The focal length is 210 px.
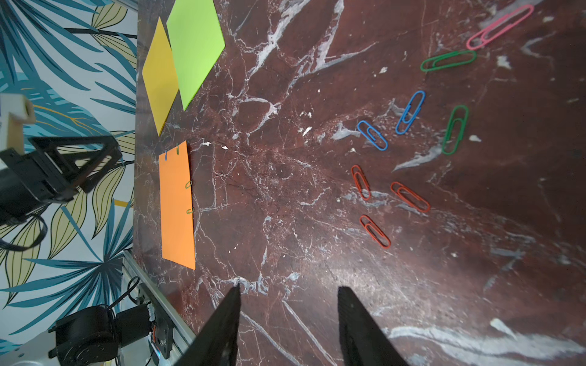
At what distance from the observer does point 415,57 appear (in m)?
0.144

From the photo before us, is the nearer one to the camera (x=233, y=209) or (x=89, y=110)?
(x=233, y=209)

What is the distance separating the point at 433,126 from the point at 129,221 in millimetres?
841

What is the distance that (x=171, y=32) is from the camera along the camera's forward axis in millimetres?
420

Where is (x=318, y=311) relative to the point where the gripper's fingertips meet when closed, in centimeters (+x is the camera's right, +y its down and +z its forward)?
(2.8, 6.6, 10.0)

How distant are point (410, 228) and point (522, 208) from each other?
0.056 metres

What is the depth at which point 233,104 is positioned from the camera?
283mm

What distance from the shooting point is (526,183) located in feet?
0.362

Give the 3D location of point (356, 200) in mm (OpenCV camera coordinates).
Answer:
(57, 15, 171)

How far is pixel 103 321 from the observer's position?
388 mm

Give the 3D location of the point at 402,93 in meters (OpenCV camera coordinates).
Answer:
(0.083, -0.058, 0.149)

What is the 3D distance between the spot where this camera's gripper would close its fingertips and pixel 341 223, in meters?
0.098

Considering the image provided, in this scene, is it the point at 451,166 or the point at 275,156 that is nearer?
the point at 451,166

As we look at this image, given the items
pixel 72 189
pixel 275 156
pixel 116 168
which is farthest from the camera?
pixel 116 168

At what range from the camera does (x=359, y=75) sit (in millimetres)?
169

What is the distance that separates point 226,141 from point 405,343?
0.276 metres

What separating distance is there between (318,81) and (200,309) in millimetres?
367

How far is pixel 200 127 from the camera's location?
343mm

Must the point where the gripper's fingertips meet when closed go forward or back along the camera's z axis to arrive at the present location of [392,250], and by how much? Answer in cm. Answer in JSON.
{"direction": "forward", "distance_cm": 5.7}

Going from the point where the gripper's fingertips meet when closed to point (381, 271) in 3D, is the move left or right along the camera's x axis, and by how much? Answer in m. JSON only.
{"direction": "right", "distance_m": 0.072}

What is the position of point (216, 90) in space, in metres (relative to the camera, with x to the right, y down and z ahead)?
(-0.108, -0.127, 0.311)

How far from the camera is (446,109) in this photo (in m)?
0.133

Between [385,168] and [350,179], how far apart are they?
29mm

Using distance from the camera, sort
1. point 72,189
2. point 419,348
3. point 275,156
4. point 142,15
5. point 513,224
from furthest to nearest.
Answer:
point 142,15
point 72,189
point 275,156
point 419,348
point 513,224

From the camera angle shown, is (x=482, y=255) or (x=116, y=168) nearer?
(x=482, y=255)

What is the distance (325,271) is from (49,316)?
831mm

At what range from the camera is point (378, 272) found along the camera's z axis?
15.9cm
